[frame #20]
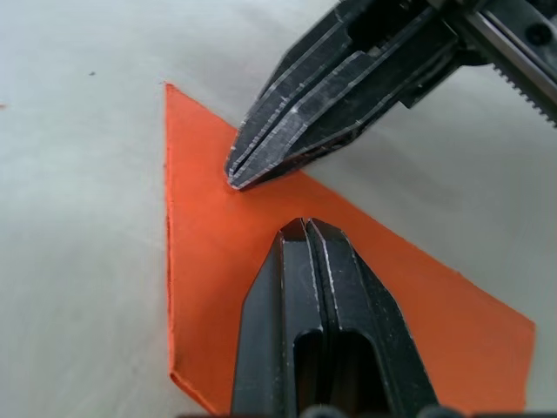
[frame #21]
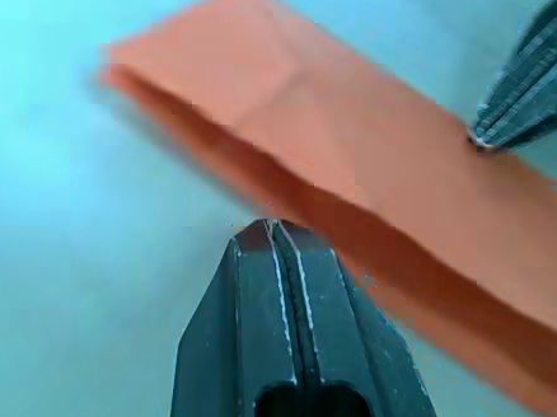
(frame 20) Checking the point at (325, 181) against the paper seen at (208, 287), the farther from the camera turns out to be the point at (325, 181).
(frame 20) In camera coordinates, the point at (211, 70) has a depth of 13.0 centimetres.
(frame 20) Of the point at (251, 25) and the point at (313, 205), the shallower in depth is the point at (313, 205).
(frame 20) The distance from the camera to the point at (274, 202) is 10.5 centimetres.
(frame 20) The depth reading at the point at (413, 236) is 11.8 centimetres.
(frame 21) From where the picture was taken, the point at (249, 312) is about 6.4 centimetres away.
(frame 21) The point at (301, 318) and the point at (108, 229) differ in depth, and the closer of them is the point at (301, 318).
